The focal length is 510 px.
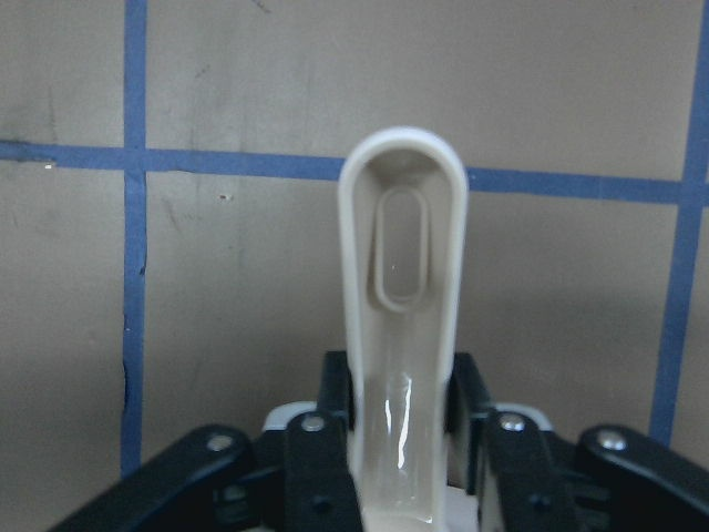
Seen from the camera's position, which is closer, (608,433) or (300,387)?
(608,433)

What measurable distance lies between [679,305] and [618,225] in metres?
0.042

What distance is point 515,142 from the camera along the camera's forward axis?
0.708ft

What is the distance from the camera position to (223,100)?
225 mm

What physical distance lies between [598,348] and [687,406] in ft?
0.146

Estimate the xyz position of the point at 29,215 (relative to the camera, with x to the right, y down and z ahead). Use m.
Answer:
(-0.152, -0.022, 0.235)

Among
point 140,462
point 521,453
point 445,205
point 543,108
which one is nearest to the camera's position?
point 521,453

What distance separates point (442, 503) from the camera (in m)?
0.157

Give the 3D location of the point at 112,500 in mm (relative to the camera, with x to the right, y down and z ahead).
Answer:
(-41, 39, 84)

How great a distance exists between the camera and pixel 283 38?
0.221m

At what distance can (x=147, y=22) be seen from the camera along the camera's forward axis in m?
0.225

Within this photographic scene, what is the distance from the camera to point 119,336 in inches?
9.23

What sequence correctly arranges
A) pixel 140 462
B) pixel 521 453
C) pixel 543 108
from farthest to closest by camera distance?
pixel 140 462 → pixel 543 108 → pixel 521 453

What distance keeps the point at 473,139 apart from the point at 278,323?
0.116 metres

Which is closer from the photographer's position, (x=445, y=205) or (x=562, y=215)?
(x=445, y=205)

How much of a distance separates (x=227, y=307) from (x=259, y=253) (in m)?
0.029

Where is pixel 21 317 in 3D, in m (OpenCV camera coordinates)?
(-0.157, 0.025, 0.238)

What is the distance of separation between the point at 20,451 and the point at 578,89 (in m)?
0.300

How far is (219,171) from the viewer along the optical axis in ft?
0.744

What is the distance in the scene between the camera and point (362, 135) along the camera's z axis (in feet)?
0.725

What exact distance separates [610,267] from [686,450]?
85 millimetres

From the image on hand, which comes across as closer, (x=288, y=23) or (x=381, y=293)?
(x=381, y=293)

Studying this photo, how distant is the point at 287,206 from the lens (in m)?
0.225
